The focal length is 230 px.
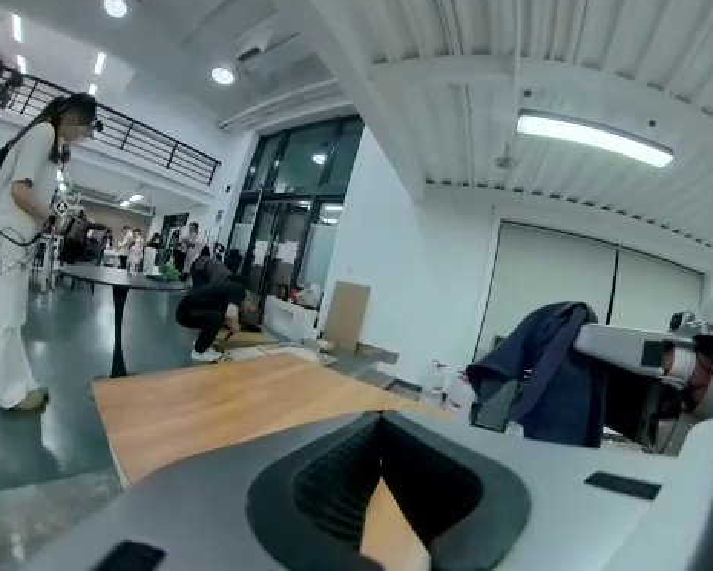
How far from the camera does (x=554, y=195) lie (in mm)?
2327

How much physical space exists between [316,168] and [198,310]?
4092 mm

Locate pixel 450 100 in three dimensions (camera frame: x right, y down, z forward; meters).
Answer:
(0.751, -1.587, 1.595)

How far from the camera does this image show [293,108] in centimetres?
477.9

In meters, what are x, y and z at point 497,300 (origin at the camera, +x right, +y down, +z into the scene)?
(1.891, 0.179, 2.782)

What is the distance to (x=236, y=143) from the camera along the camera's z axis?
18.805 feet

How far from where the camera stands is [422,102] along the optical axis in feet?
5.579

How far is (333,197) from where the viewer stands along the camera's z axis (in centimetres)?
437.3

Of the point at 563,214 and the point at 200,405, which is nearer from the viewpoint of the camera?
the point at 200,405

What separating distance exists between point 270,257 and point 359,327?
2679 mm

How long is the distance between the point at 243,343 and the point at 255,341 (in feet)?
0.499

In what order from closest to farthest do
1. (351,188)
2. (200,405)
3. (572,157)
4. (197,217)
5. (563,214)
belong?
1. (200,405)
2. (572,157)
3. (563,214)
4. (351,188)
5. (197,217)

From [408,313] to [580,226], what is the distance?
8.948 feet

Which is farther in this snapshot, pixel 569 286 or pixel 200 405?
pixel 569 286

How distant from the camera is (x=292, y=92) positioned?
426.4cm

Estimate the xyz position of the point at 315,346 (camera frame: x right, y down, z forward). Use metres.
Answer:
(-0.552, 0.793, 2.980)

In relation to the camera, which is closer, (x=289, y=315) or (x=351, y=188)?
(x=289, y=315)

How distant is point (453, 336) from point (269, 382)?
257.9cm

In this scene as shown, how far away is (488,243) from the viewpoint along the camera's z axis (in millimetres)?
2839

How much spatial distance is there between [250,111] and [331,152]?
267.0 cm

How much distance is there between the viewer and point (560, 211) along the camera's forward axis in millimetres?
2380

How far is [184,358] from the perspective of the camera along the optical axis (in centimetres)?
198.9

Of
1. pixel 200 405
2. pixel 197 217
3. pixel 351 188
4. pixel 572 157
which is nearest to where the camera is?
pixel 200 405
